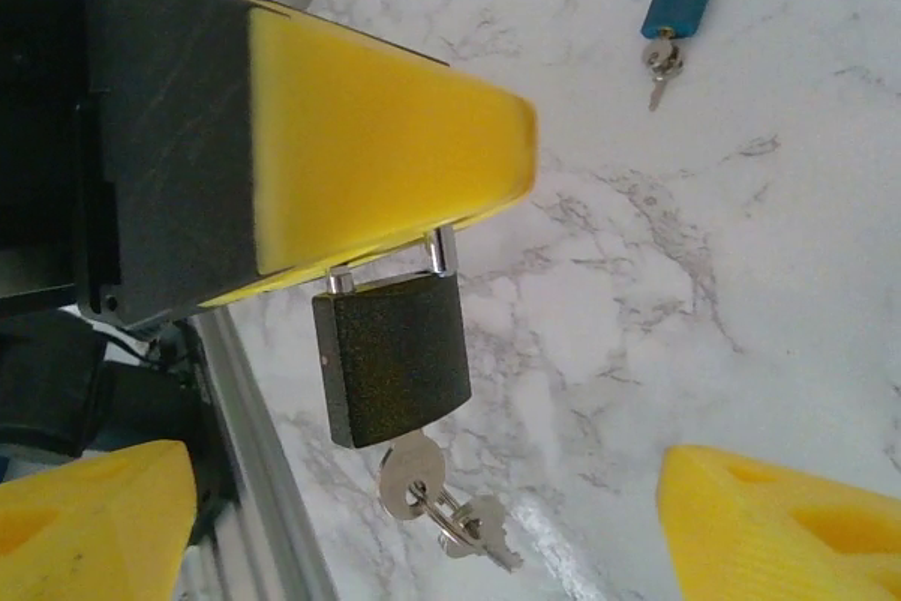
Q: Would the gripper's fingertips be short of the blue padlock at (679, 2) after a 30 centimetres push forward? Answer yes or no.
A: no
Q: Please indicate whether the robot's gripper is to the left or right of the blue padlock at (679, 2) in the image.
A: left
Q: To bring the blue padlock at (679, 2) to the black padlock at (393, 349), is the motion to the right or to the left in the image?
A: left
